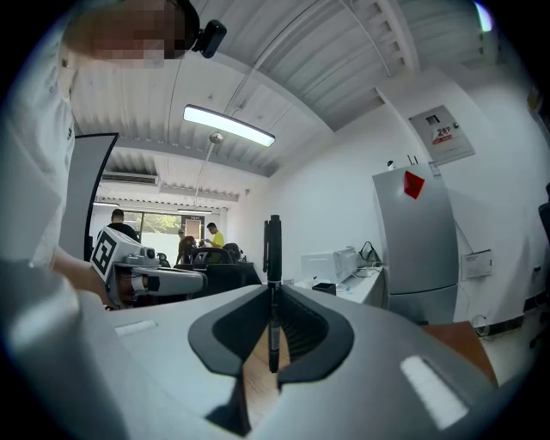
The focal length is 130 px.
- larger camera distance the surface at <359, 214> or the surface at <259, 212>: The surface at <259, 212>
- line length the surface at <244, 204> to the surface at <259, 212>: 1.0 m
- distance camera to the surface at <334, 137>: 1.7 m
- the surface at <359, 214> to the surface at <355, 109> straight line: 1.6 m
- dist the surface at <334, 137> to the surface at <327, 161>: 0.4 m
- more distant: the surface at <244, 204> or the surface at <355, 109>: The surface at <244, 204>
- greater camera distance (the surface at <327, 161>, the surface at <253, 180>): The surface at <253, 180>
